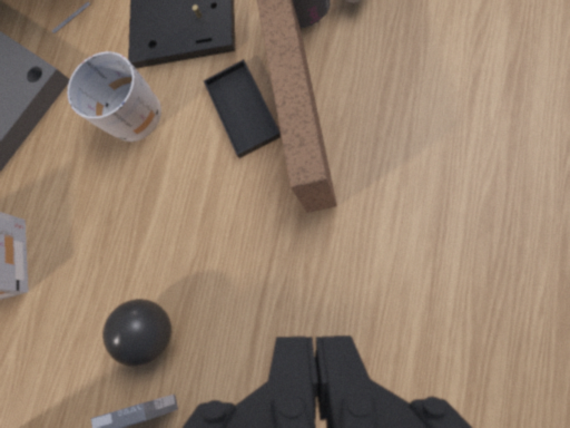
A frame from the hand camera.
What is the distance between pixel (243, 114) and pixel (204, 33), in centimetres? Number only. 9.8
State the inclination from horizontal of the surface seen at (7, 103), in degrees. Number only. 0
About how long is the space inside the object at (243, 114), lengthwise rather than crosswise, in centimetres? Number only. 8.7
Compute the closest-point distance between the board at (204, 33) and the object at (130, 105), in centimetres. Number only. 2.4
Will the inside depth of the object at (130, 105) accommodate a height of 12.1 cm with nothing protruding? no
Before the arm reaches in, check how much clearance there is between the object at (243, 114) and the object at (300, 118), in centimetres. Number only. 1.0
